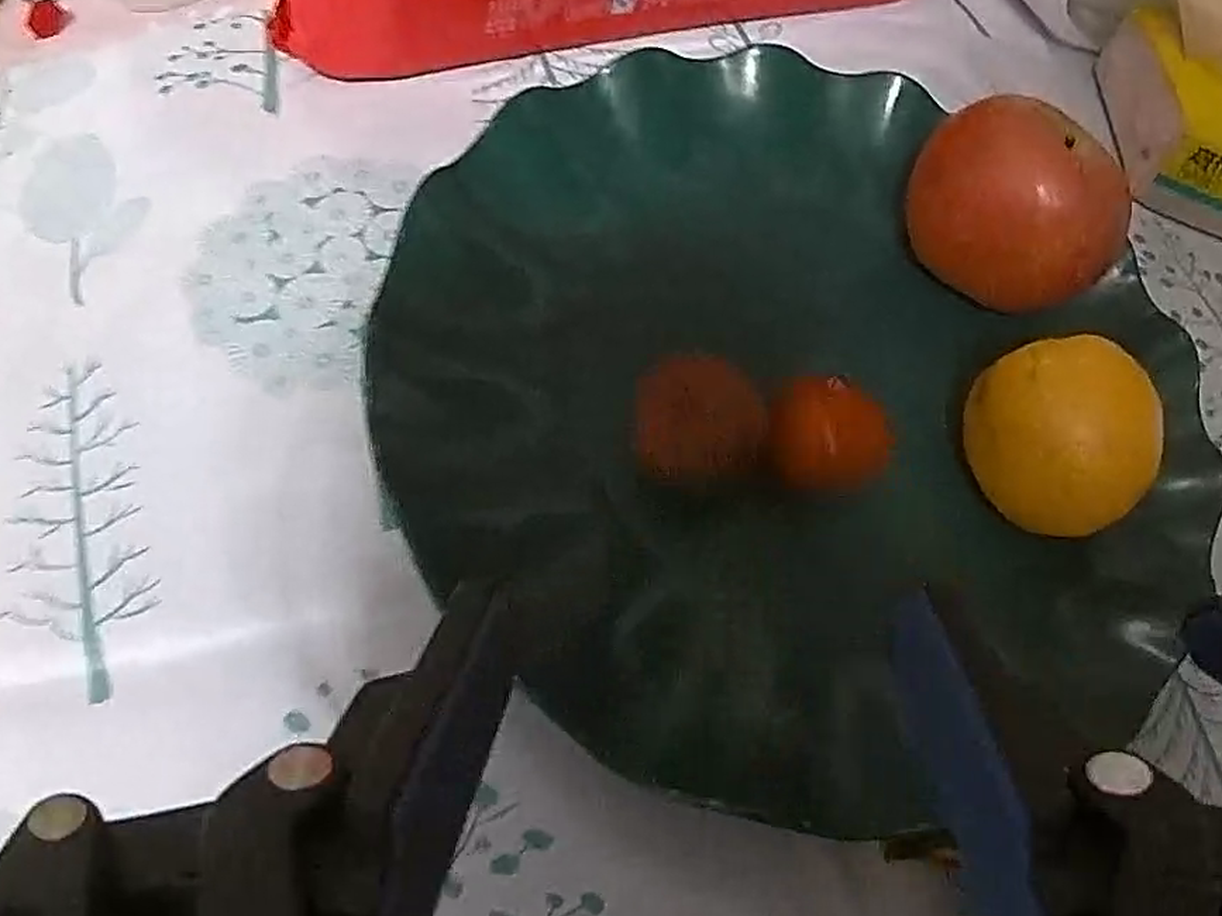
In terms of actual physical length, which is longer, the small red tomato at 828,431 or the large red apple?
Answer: The large red apple.
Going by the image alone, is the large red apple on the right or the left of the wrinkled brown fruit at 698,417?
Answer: Right.
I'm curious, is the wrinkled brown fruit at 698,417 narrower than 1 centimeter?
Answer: No.
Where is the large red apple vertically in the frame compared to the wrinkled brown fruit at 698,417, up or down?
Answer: Up.
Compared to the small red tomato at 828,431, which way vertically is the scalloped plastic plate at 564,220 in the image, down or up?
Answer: Up.
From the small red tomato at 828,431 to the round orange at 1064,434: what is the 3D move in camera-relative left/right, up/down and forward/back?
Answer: Right 6.0 centimeters, down 0.2 centimeters and forward 0.6 centimeters.
